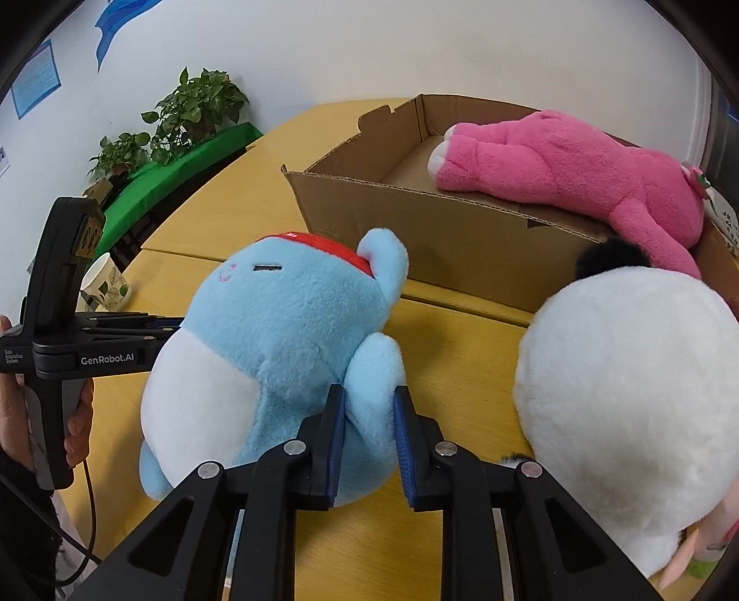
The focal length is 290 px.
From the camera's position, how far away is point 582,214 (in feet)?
0.713

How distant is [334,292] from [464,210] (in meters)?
0.087

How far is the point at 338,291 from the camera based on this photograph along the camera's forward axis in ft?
0.397

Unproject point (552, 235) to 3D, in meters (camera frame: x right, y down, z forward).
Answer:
(0.101, -0.044, 0.124)

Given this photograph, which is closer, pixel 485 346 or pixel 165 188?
pixel 485 346

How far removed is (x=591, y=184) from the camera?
0.589ft

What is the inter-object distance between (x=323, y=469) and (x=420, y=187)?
301mm

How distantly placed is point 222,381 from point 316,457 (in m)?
0.053

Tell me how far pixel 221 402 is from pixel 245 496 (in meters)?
0.047

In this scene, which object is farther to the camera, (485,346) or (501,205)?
(501,205)

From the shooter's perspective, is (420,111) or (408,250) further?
(420,111)

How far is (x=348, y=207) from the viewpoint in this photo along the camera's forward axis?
185mm

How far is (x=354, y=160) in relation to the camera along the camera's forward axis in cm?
25.8

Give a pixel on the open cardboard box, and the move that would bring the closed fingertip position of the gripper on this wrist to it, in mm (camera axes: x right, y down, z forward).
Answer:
(444, 231), offset (47, -89, 34)

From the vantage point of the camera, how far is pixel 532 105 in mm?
519

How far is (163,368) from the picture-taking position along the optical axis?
0.103m

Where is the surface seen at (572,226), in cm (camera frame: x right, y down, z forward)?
(21.3, -9.3, 22.3)

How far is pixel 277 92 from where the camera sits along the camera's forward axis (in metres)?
0.758
